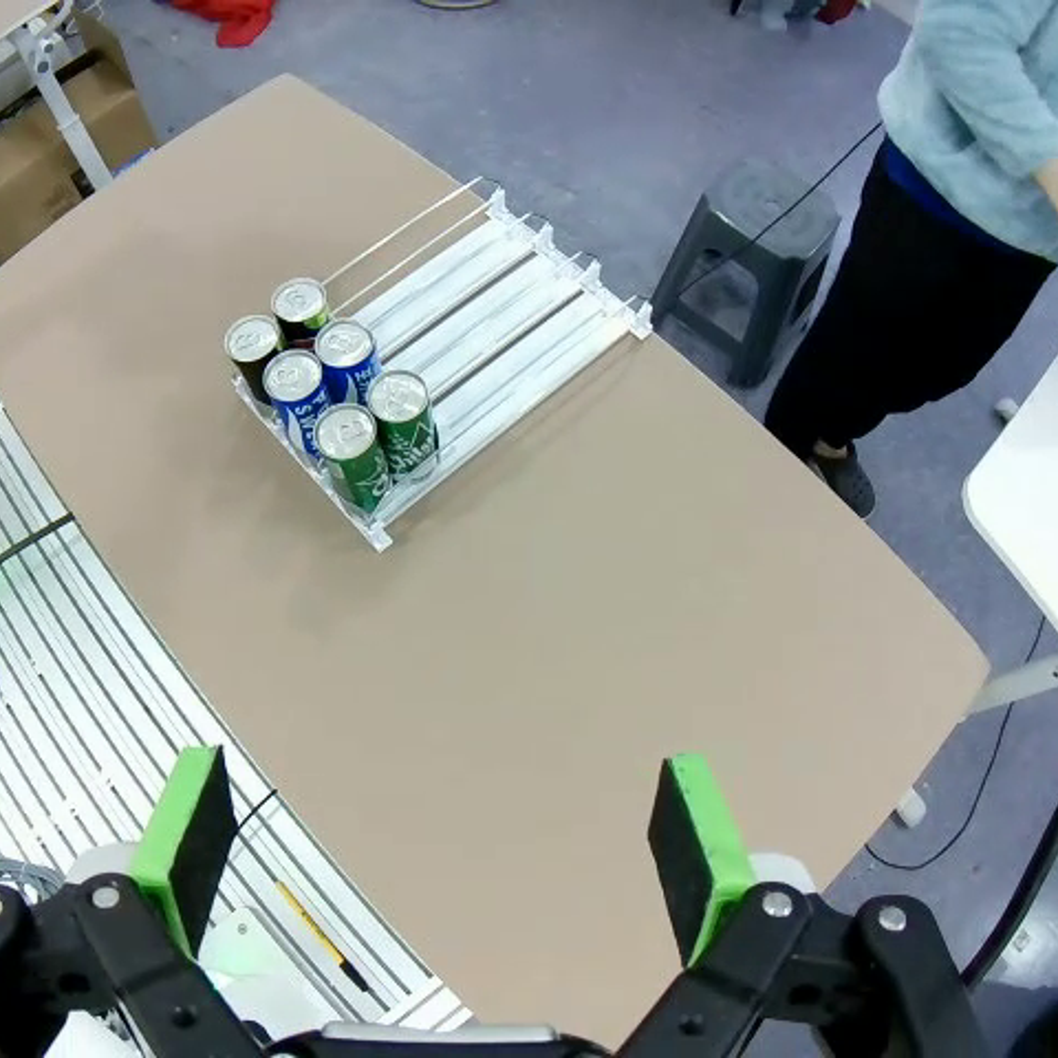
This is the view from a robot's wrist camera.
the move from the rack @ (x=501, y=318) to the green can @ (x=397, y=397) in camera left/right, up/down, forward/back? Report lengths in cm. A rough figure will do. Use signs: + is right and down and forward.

(-10, +12, -18)

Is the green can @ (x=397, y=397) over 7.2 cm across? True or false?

false

